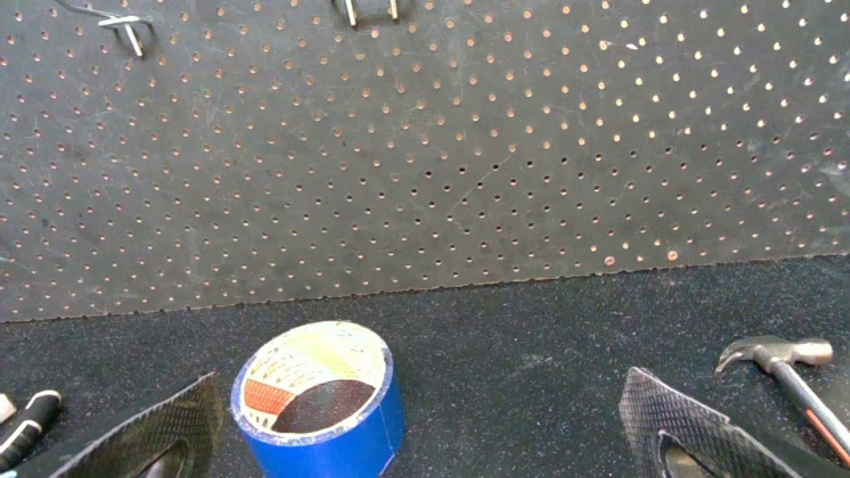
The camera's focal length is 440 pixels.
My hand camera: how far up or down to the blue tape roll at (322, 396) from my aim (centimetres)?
15.4 centimeters down.
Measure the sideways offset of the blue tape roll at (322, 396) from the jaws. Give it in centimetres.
7.0 centimeters left.
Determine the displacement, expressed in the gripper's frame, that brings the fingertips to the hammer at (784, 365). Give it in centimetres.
21.1 centimeters right, then 11.0 centimeters down, then 12.1 centimeters forward.
